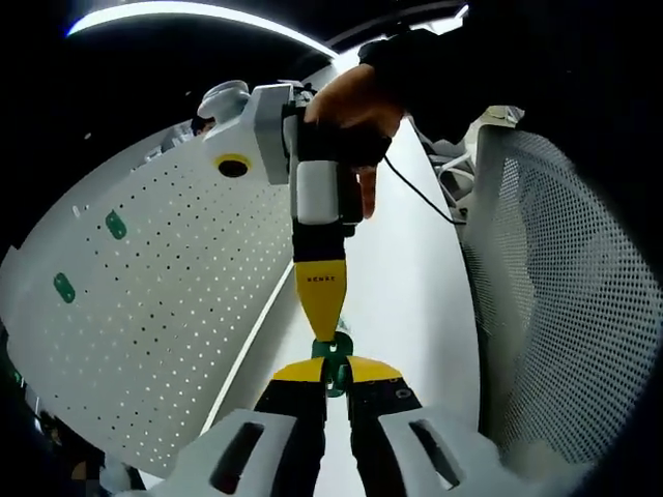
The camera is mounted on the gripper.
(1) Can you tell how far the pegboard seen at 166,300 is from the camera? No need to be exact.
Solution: 26 centimetres.
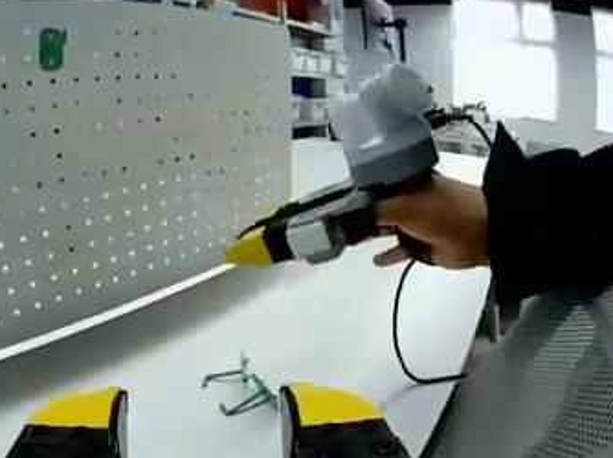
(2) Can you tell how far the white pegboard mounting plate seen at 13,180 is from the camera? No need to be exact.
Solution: 29 centimetres.
